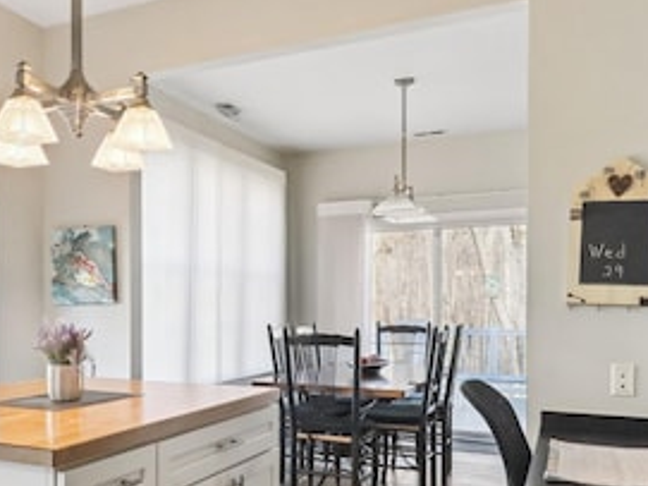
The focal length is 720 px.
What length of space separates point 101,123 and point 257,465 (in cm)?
206

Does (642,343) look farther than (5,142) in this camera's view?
Yes

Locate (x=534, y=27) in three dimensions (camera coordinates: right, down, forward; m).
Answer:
(0.74, -0.78, 2.98)

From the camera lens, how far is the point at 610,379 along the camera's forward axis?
2.75 m

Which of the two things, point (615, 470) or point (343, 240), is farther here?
point (343, 240)

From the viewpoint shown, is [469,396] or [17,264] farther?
[17,264]

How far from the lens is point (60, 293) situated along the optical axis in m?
3.68

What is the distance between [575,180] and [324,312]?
4.34 m

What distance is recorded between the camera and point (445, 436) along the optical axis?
17.0 feet

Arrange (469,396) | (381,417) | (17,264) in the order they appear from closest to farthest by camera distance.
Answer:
(469,396) → (17,264) → (381,417)

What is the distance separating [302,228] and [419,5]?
4.10 metres

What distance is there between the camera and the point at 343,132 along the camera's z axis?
6455mm

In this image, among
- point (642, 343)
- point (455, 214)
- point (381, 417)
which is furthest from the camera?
point (455, 214)

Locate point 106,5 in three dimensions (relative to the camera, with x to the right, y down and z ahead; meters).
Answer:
(-1.12, -1.21, 3.63)

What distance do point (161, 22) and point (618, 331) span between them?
2.44 m

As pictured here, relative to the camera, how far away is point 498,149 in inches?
265

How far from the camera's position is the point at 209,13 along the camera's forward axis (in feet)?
11.6

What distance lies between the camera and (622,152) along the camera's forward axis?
2.83 m

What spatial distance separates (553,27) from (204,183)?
9.88ft

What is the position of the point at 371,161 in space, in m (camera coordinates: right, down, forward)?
(0.38, -0.73, 7.02)

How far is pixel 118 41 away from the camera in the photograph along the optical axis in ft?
12.1

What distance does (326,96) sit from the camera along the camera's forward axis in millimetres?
5347

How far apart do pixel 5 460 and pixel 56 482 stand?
13 centimetres
